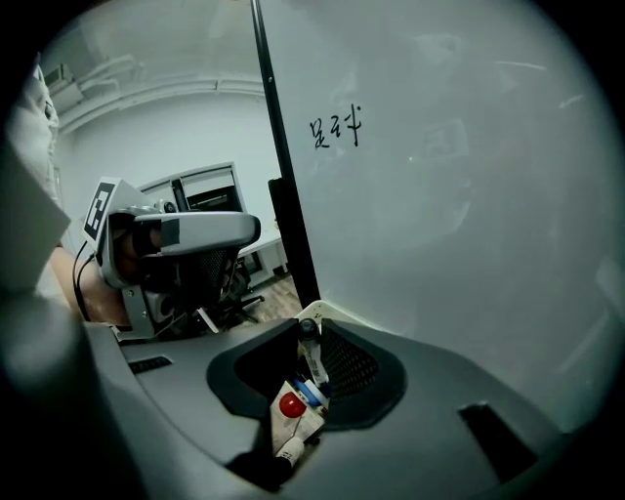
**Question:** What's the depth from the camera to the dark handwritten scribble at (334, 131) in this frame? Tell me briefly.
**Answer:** Depth: 9.4 cm.

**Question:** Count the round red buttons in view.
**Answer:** One red button.

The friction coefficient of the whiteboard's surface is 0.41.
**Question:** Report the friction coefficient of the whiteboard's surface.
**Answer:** The friction coefficient of the whiteboard's surface is 0.41.

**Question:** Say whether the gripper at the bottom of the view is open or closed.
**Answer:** It's not clear from this view whether the gripper is open or closed.

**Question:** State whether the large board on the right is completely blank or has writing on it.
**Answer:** The board has some dark handwriting on it.

